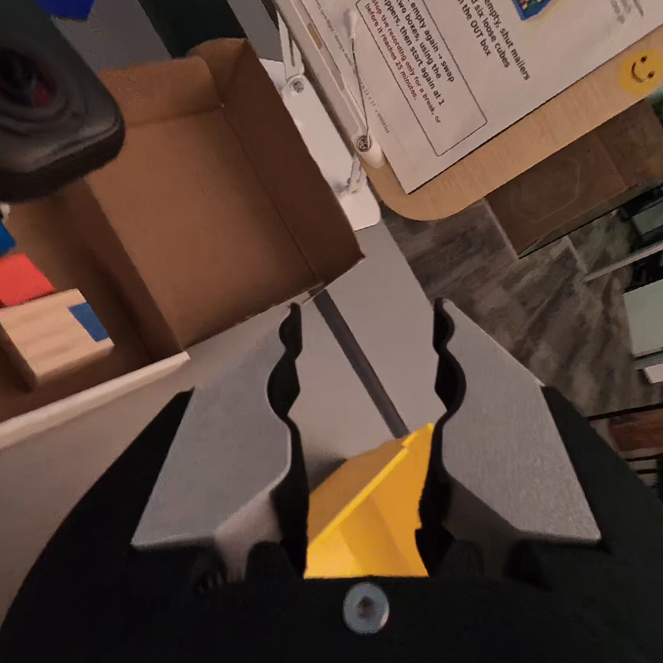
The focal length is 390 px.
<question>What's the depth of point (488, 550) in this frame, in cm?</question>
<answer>6.3</answer>
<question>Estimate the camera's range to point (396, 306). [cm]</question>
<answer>46.9</answer>
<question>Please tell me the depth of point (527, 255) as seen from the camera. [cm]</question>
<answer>250.3</answer>
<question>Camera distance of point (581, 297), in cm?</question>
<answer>305.4</answer>
